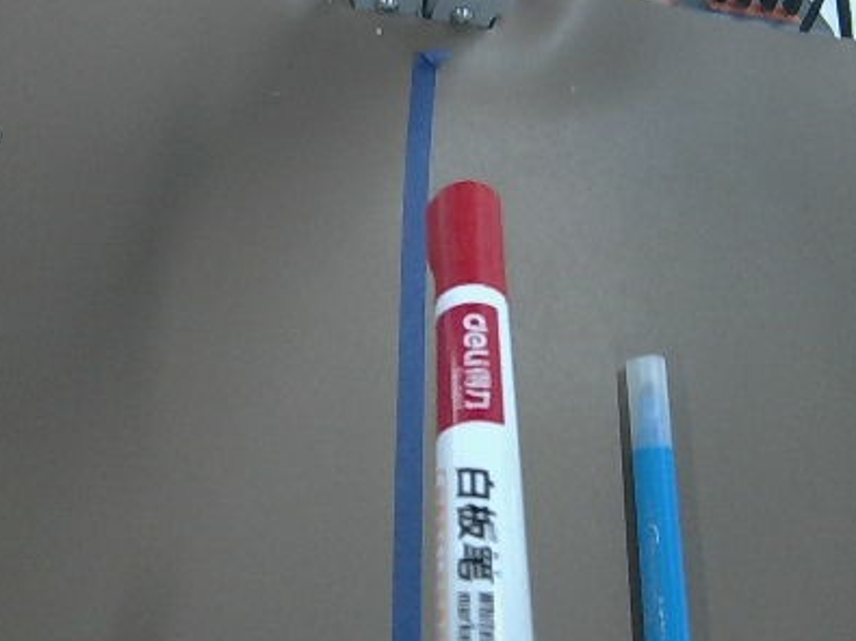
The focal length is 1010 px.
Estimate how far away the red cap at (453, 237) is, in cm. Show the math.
True size ≈ 1.6 cm
Edge pixels: (427, 239), (500, 235)
Size in pixels = √((500 − 427)² + (239 − 235)²) = 73 px
Depth = focal length × true size ÷ size in pixels = 1010 × 1.6 ÷ 73 = 22.1 cm
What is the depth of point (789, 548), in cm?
38.0
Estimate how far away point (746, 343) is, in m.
0.411
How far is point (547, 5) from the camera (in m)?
0.451
